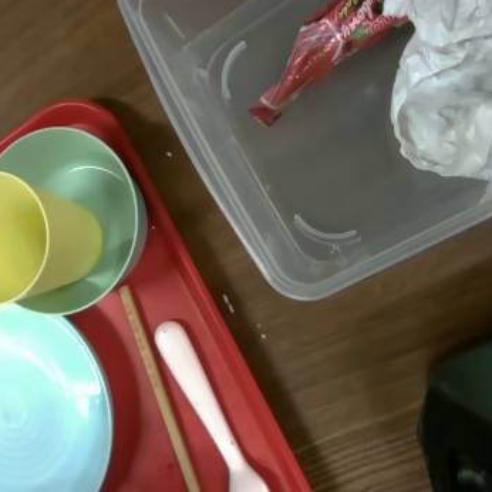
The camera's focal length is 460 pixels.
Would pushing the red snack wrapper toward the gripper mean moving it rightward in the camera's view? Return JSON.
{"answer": "no"}
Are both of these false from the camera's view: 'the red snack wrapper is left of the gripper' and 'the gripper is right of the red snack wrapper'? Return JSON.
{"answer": "yes"}
